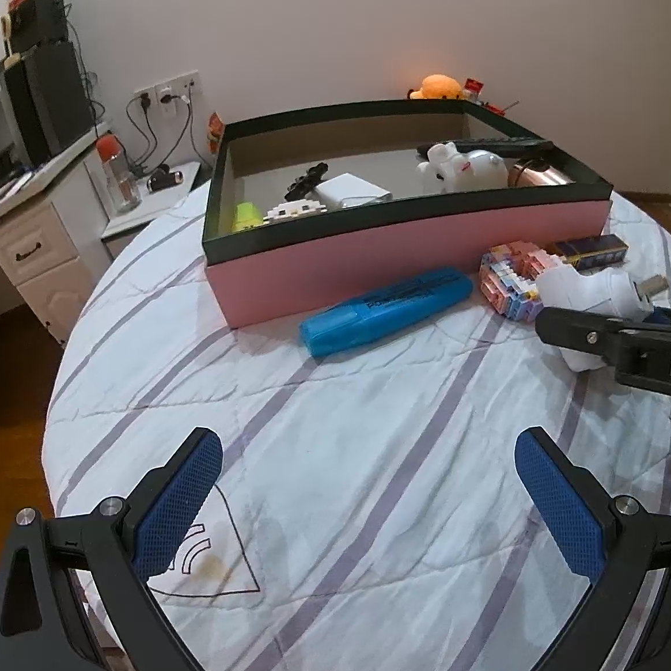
viewer distance to the blue highlighter: 180 millimetres.
grip width for the blue highlighter: 25 millimetres.
